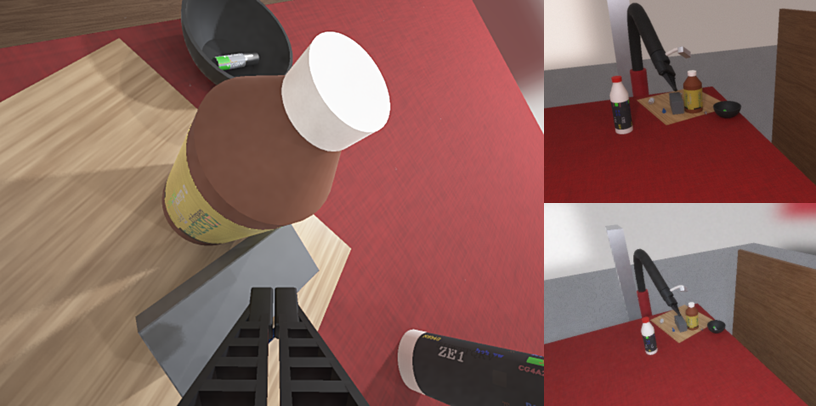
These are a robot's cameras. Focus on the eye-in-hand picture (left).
From this vantage point, how far off is the block at pixel (220, 301), in centimetres?
Answer: 13.2 centimetres
Please tell me the depth of the bottle at pixel (269, 146) as seen from the camera. [centimetres]
Answer: 7.9 centimetres
camera to the bowl at pixel (234, 36) distance pls
[centimetres]
Answer: 23.0 centimetres
Please compare pixel (507, 345) and the battery at pixel (236, 60) and say which is nearer to the camera.
Answer: the battery at pixel (236, 60)
Give me the range from the camera to pixel (28, 206). [centimetres]
Answer: 13.9 centimetres
From where this photo was taken, how far away is pixel (204, 137), in centimetres?
Answer: 8.7 centimetres
Depth to pixel (292, 270), please. [centimetres]
Answer: 15.7 centimetres
